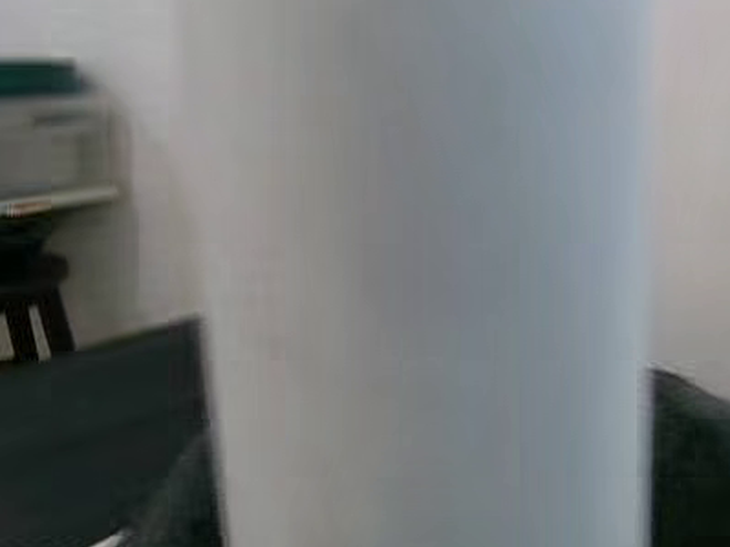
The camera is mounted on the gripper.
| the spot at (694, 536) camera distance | 0.07 metres. |
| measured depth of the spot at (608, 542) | 0.06 metres. |
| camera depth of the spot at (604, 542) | 0.06 metres. |
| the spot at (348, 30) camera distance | 0.06 metres. |
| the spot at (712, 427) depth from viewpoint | 0.07 metres. |
